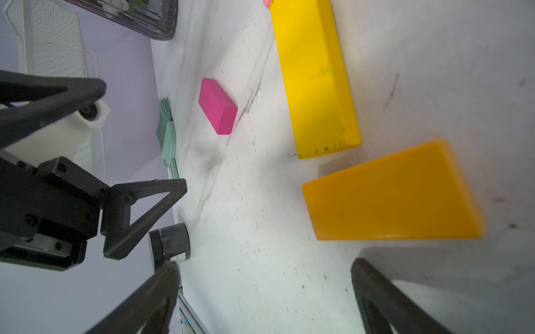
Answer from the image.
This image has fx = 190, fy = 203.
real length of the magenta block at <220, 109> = 6 cm
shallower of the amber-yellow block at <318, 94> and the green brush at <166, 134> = the amber-yellow block
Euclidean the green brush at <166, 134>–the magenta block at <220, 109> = 28 cm
